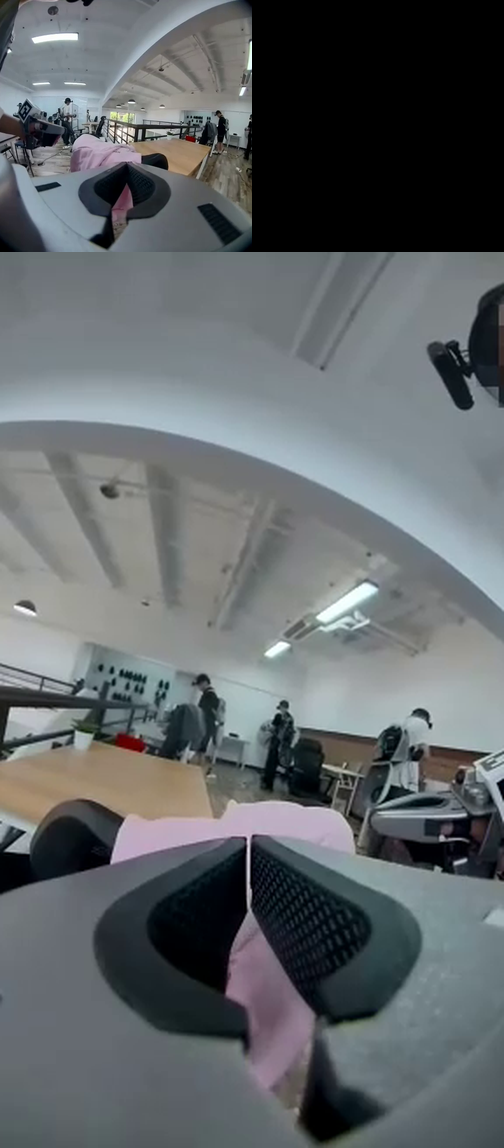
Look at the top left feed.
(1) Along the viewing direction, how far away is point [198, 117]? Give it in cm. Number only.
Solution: 480.2
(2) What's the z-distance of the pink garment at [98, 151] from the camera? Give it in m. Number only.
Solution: 0.162
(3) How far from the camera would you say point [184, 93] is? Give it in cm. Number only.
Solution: 501.6
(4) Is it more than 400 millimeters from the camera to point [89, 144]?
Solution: No.
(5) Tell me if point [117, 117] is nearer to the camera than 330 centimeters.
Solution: No.
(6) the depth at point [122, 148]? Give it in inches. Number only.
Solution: 7.9
